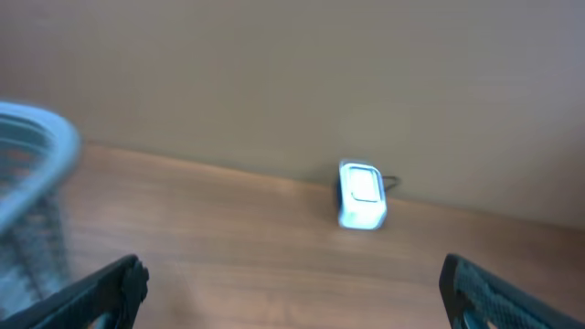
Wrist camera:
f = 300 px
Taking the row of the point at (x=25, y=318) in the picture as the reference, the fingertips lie above it.
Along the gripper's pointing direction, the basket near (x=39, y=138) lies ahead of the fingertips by 0.171 m.
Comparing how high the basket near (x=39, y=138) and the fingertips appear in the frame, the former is higher.
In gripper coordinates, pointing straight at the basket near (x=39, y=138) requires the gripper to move down.
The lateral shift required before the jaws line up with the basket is 0.223 m left.
